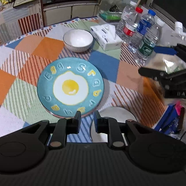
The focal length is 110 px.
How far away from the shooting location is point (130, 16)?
1.194 feet

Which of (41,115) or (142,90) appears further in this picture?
(142,90)

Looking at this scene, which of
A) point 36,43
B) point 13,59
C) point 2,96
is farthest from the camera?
point 36,43

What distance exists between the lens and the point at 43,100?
10.93 inches

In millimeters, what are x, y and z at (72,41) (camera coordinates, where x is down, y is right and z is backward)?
(-221, -83, -410)

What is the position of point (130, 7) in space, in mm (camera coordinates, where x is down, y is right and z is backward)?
(-387, 183, -352)

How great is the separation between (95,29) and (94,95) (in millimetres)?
315

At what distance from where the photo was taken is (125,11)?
0.38m

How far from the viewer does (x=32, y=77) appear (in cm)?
34.3

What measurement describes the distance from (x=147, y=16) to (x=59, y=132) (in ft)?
1.53

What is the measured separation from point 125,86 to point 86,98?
0.538 feet

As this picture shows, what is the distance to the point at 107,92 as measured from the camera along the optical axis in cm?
36.7

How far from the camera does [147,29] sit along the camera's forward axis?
0.33 m

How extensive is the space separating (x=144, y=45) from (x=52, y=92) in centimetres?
37.9

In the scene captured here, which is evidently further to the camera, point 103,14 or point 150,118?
point 103,14

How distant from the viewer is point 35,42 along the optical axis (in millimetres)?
409

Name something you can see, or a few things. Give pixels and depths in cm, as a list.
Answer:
- boxy tissue pack [106, 36]: 40.6 cm
- woven patchwork tablecloth [6, 91]: 29.9 cm
- small white bowl [78, 40]: 41.7 cm
- egg plate [70, 87]: 32.6 cm

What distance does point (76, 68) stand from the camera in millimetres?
352
